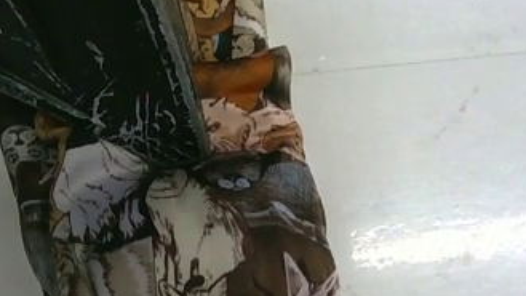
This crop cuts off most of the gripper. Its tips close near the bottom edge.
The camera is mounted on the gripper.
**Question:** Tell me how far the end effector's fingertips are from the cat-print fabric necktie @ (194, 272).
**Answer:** About 3.0 cm from the cat-print fabric necktie @ (194, 272).

